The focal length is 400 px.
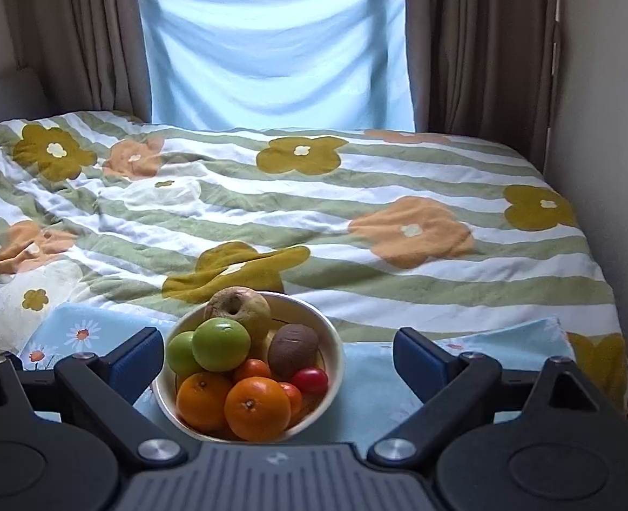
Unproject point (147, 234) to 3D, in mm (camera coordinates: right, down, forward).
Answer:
(-416, -50, 951)

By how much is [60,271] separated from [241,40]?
114.2 cm

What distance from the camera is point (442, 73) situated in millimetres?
1330

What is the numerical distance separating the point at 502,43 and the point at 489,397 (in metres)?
1.48

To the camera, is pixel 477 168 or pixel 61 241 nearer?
pixel 61 241

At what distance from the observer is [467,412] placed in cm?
7.2

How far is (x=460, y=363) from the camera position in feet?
0.33

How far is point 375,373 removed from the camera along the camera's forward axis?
1.386 feet

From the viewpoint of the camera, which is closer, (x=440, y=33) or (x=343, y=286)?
(x=343, y=286)

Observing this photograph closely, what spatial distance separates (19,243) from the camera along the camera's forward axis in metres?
0.90

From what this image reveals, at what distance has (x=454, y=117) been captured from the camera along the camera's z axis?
1.40 m

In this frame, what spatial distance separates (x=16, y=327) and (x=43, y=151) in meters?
0.72

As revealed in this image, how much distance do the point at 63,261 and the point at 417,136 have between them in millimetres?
1146

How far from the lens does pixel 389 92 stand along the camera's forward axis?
1527 mm

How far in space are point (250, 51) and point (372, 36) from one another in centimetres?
49.1

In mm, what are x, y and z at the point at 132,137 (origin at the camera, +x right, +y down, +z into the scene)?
(-693, -453, 1386)

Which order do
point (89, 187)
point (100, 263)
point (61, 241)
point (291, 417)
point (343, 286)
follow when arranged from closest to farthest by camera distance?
point (291, 417), point (343, 286), point (100, 263), point (61, 241), point (89, 187)

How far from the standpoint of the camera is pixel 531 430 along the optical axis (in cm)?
6.0

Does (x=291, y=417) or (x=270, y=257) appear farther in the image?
(x=270, y=257)

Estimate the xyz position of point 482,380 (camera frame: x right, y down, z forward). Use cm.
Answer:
(3.8, 2.8, 8.2)

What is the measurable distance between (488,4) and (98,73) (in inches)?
60.74

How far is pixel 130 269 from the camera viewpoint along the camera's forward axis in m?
0.86

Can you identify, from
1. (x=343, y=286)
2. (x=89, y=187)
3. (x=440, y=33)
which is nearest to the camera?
(x=343, y=286)
